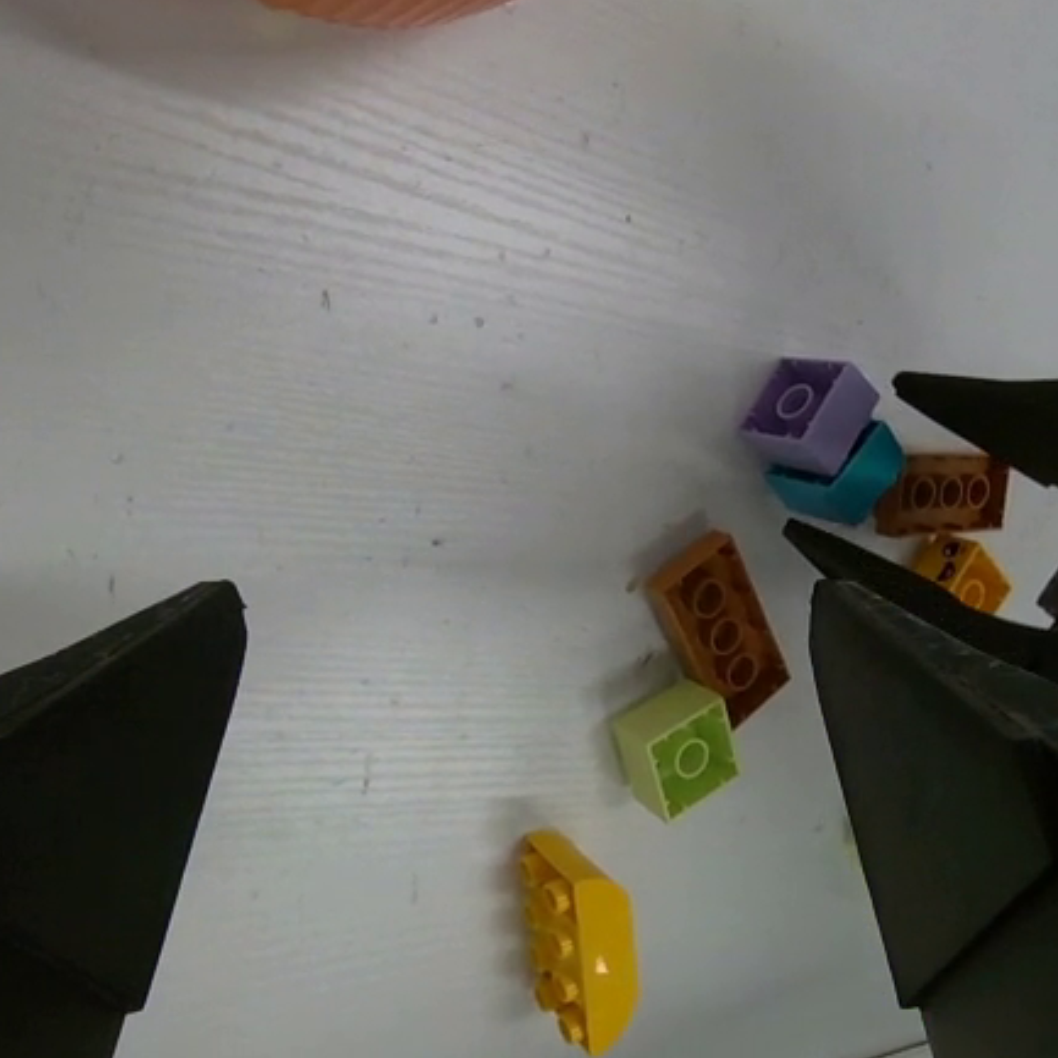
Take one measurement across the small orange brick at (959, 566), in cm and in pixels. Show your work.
Real size ≈ 4.0 cm
Endpoints: (923, 544), (1008, 596)
Size in the image = sqrt((1008 - 923)^2 + (596 - 544)^2) = 100 px
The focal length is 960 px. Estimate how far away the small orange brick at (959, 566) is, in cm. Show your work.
Depth = focal length * real size / size in the image = 960 * 4.0 / 100 = 38.4 cm
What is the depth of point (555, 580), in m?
0.295
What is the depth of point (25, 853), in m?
0.091
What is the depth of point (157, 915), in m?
0.120
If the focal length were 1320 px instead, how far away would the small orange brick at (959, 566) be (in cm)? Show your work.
Depth = focal length * real size / size in the image = 1320 * 4.0 / 100 = 52.8 cm
